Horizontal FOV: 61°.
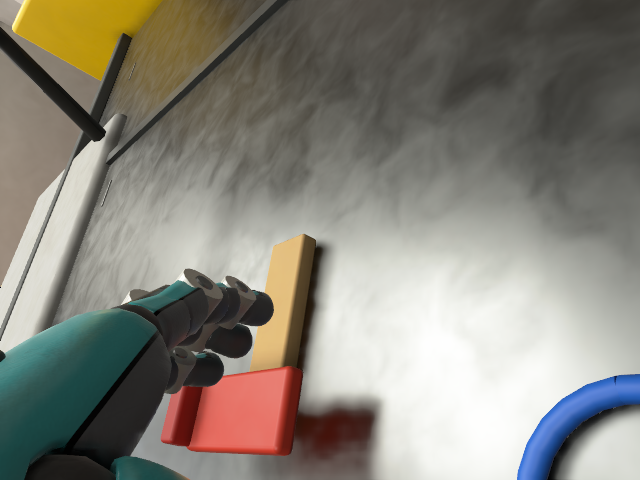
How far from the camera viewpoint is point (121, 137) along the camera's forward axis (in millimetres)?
1388

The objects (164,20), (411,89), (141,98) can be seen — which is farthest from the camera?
(164,20)

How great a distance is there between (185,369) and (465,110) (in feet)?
1.18

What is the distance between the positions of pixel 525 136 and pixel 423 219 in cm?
9.4

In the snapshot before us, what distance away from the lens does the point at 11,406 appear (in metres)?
0.06

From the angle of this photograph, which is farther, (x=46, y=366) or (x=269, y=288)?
(x=269, y=288)

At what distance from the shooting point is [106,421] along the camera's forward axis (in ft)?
0.20

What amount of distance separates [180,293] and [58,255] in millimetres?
1292

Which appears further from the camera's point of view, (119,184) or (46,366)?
(119,184)

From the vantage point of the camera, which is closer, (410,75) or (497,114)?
(497,114)

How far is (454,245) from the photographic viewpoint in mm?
385

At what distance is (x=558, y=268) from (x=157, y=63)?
131.3 cm

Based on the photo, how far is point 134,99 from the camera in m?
1.45

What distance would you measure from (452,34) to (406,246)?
0.20 meters

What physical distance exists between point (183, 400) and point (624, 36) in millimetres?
417

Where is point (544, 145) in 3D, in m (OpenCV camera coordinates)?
(0.148, -0.062, 0.359)

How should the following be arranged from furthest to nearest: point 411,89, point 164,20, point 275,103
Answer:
1. point 164,20
2. point 275,103
3. point 411,89

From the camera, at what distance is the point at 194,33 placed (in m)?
1.23

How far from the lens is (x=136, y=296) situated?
4.83 inches

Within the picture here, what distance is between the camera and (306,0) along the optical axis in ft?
2.57

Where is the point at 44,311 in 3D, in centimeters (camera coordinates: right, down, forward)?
(-59.8, 15.5, 118.1)

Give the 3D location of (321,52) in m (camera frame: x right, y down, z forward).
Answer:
(0.002, -0.233, 0.678)

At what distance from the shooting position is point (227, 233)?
680mm
